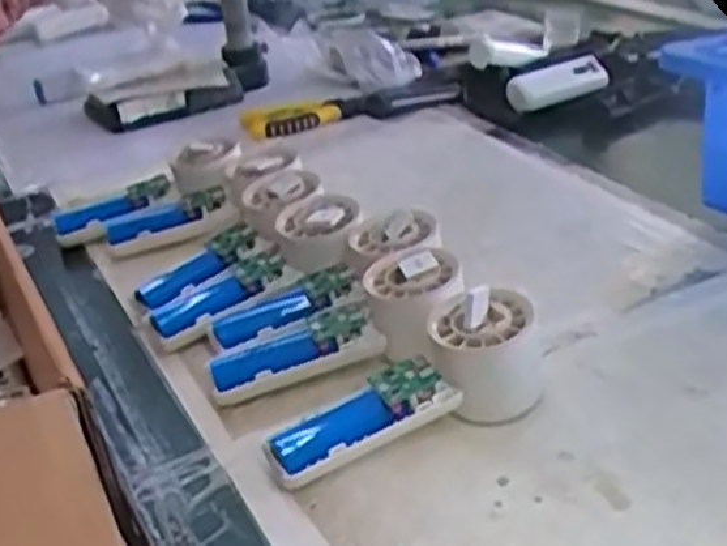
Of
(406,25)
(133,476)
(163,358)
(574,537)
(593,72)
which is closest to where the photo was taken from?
(574,537)

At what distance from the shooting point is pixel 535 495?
47.4 centimetres

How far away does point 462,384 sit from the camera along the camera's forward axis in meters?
0.512

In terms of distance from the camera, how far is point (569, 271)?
2.175 feet

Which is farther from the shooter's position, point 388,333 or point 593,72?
point 593,72

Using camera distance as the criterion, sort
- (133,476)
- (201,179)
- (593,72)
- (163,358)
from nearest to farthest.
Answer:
(133,476) < (163,358) < (201,179) < (593,72)

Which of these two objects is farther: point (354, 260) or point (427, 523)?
point (354, 260)

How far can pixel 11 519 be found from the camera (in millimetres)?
463

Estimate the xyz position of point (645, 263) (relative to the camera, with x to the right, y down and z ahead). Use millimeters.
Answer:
(188, -7, 657)

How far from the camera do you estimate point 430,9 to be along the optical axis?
4.261 ft

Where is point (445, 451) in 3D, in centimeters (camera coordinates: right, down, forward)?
(4.2, 9.0, 49.9)

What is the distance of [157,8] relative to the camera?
96.6 cm

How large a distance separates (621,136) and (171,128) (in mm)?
442

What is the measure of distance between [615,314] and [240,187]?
0.910 ft

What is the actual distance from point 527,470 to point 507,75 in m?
0.562

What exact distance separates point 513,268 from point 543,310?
0.067 metres

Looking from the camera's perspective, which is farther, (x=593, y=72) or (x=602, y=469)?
(x=593, y=72)

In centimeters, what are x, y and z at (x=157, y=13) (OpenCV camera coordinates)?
(-20.4, -25.7, 97.9)

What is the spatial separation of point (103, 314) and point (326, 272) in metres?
0.161

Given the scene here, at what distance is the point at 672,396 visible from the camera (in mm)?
523

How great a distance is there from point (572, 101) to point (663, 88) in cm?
10.9

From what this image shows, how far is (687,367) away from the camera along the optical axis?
21.54 inches

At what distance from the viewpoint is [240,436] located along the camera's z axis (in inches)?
20.98
